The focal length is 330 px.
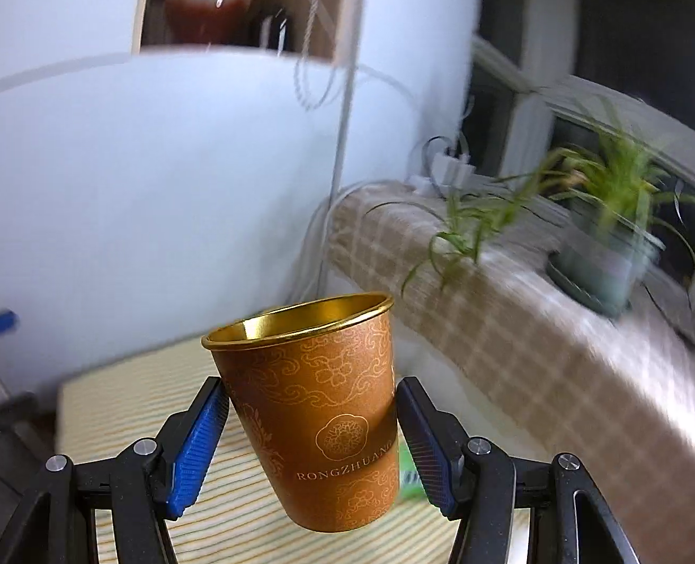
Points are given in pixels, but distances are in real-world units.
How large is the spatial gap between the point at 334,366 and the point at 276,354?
1.6 centimetres

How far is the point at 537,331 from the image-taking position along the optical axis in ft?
0.986

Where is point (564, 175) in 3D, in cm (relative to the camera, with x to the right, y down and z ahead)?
(24.9, -12.2, 29.5)

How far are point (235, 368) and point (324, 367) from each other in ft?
0.088

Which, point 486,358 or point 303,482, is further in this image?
point 486,358

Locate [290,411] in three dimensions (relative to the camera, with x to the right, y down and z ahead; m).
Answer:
(-0.016, 0.037, 0.087)

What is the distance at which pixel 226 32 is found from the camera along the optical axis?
0.442 m

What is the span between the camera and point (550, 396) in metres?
0.291

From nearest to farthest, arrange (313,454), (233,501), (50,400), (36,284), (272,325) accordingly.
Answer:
(313,454) < (272,325) < (233,501) < (36,284) < (50,400)

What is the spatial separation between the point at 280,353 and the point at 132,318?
0.428 m

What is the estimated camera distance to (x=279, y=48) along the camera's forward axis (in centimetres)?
45.5

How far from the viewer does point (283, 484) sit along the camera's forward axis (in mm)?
97

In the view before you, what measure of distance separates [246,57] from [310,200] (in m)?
0.244

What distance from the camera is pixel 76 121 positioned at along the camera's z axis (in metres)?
0.236

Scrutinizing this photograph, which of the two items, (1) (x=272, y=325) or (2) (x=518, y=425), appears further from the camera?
(2) (x=518, y=425)

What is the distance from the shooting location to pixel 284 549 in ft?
0.692

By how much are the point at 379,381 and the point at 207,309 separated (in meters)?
0.443

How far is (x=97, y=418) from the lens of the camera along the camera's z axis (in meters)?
0.272

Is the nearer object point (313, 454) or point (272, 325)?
point (313, 454)

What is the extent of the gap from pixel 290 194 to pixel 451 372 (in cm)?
34.4

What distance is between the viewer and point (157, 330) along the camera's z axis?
433 millimetres

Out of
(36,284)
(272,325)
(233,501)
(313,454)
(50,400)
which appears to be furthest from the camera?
(50,400)

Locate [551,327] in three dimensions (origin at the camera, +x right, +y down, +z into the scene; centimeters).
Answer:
(21.2, 4.4, 28.8)
